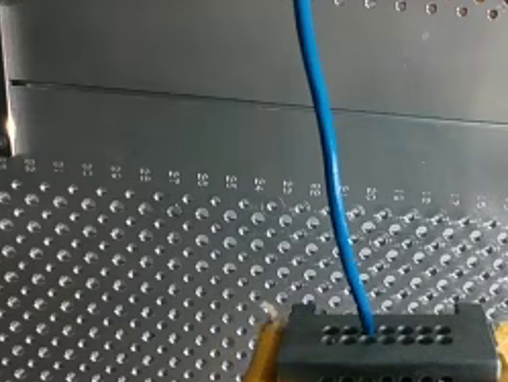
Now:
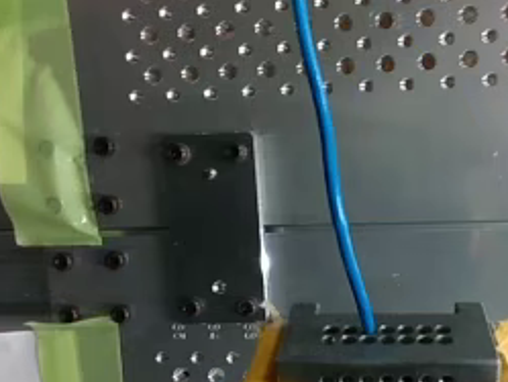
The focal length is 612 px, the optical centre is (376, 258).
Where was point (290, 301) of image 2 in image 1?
[32, 142]
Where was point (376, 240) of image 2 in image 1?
[99, 100]
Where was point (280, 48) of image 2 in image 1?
out of view
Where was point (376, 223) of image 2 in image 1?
[99, 87]
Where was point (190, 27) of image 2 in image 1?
out of view
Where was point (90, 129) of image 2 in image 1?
out of view
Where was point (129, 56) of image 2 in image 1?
out of view
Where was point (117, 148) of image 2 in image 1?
out of view
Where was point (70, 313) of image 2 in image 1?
out of view
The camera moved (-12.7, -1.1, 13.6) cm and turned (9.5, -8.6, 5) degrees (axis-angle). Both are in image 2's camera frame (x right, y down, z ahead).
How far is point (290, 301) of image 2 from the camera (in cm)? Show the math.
Match in image 1: (32, 142)
Lens distortion: small
With the camera's turn undone = (32, 142) rotated by (-9.5, 8.6, -5) degrees = (144, 273)
Disparity in x = 144 - 290 = -146 px
Pixels from centre = 144 - 376 = -232 px
Depth = (focal length * move right - pixels from centre * move ahead) / disparity = (612 * (-12.7) - (-232) * 13.6) / (-146) = (-7772.4 - (-3155.2)) / (-146) = -4617.2 / (-146) = 31.6 cm
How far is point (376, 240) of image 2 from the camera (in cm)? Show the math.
Match in image 1: (99, 100)
Lens distortion: small
With the camera's turn undone = (99, 100) rotated by (-9.5, 8.6, -5) degrees = (201, 229)
Disparity in x = 201 - 376 = -175 px
Pixels from centre = 201 - 376 = -175 px
Depth = (focal length * move right - pixels from centre * move ahead) / disparity = (612 * (-12.7) - (-175) * 13.6) / (-175) = (-7772.4 - (-2380)) / (-175) = -5392.4 / (-175) = 30.8 cm
